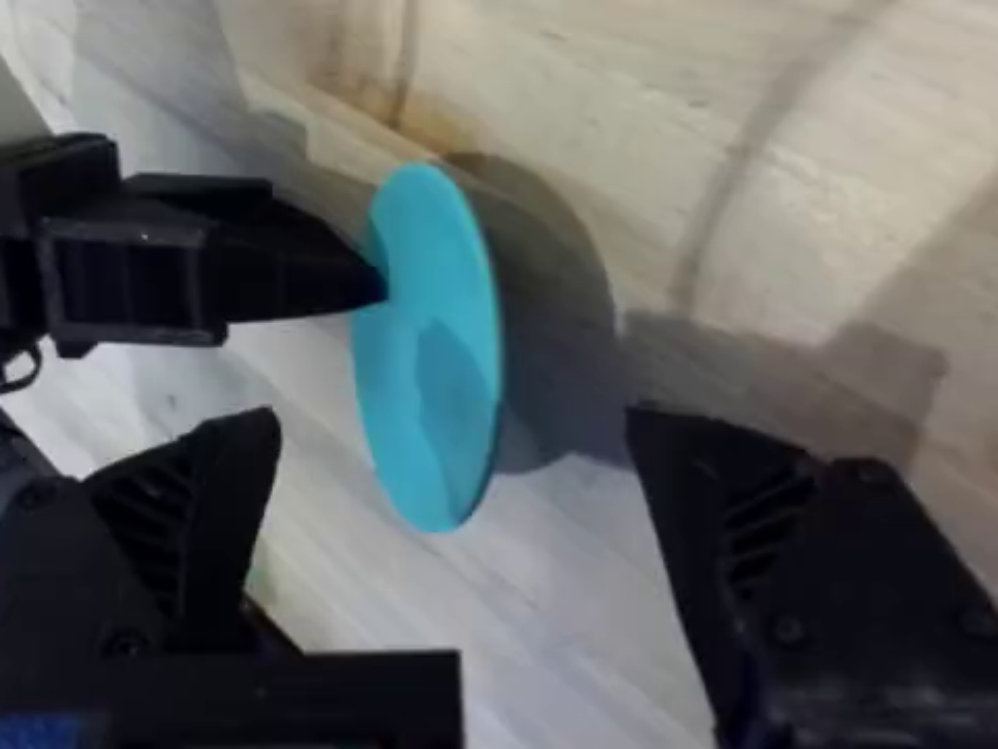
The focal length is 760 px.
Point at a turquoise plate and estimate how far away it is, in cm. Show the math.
Location: (437, 346)
Endpoints: (426, 163), (426, 531)
Apparent size = 531 - 163 = 368 px
Real size ≈ 11.3 cm
Distance from the camera = focal length · real size / apparent size = 760 · 11.3 / 368 = 23.3 cm
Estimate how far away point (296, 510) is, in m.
0.369
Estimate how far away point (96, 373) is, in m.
0.462
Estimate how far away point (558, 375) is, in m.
0.244
